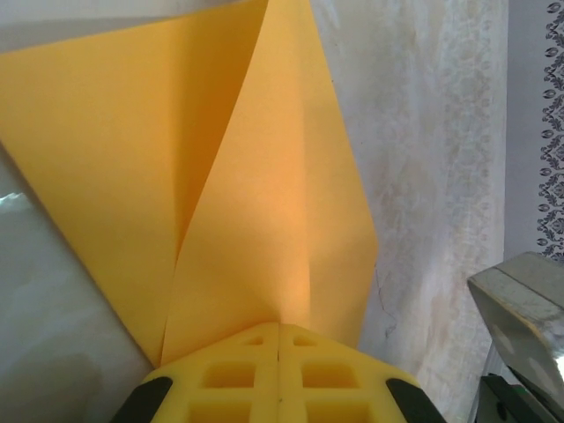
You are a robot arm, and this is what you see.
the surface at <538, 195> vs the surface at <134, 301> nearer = the surface at <134, 301>
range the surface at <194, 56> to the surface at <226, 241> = 43 mm
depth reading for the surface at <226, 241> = 87 mm
